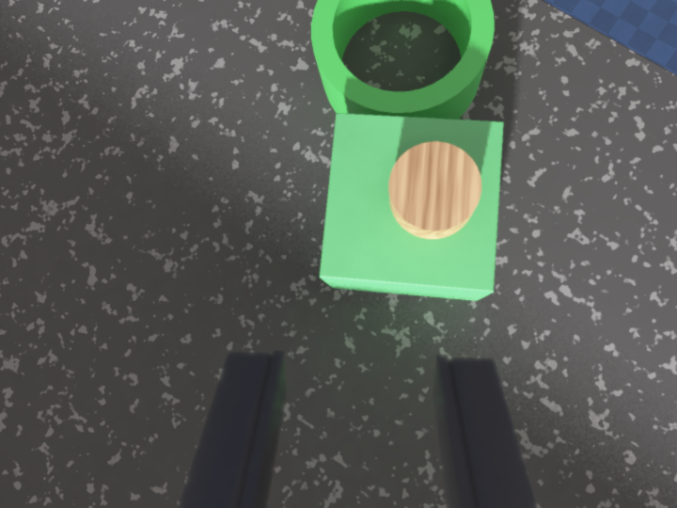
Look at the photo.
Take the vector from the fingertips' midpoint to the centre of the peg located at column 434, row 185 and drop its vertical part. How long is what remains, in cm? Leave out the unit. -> 8.0
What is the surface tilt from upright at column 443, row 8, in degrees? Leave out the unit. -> 0
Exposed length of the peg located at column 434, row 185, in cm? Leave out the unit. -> 2.1
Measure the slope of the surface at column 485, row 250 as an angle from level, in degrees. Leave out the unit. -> 0
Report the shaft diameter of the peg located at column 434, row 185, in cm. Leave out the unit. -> 4.2
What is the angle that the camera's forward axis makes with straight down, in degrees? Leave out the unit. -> 10
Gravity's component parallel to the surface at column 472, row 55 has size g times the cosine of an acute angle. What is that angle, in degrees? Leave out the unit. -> 90
